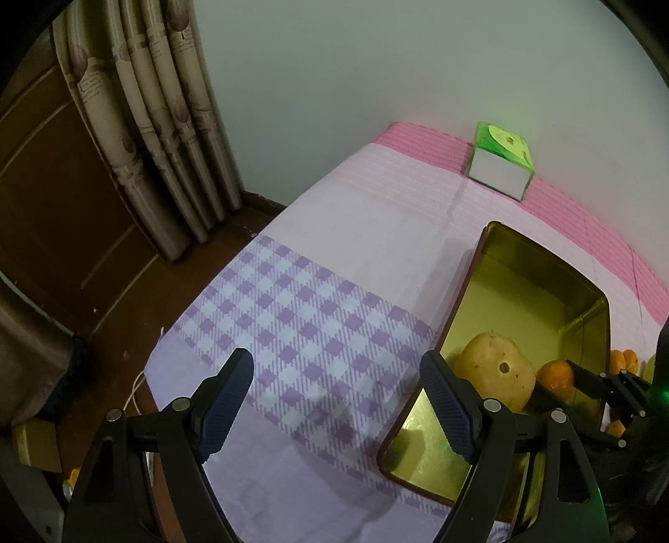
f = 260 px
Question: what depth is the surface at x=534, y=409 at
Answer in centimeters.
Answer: Approximately 13.9 cm.

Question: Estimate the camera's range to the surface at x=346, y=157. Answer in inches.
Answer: That's 23.4 in.

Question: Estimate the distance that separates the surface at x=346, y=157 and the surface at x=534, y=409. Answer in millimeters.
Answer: I'd say 631 mm.

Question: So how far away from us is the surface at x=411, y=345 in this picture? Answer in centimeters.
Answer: I'd estimate 19.8 cm.

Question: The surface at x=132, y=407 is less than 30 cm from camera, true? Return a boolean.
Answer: False

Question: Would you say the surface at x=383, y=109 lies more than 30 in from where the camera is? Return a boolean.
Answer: False

